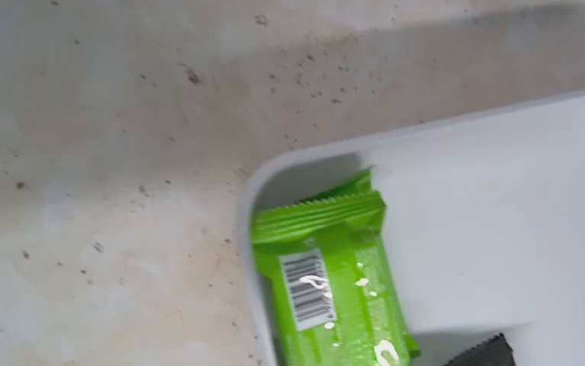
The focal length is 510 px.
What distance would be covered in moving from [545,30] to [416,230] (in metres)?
0.103

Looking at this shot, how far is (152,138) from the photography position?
20.4 cm

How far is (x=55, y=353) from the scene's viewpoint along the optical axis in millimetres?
201

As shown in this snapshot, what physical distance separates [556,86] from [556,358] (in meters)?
0.117

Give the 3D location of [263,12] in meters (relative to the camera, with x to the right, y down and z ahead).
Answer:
(-0.009, -0.061, 0.208)

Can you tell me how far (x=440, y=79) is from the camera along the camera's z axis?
8.49 inches

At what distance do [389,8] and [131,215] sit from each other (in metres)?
0.128

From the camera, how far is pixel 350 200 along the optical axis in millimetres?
187

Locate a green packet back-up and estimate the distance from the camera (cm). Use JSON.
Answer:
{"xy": [335, 313], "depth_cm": 17.9}

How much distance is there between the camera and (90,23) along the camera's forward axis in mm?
202

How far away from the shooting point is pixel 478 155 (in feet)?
0.702

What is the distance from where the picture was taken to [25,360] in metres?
0.200

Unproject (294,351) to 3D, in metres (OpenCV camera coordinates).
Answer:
(0.001, 0.056, 0.177)

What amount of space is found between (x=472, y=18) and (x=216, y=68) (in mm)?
109

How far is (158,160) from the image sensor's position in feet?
0.671

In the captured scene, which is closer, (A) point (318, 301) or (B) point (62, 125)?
(A) point (318, 301)

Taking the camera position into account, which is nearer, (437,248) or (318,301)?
(318,301)
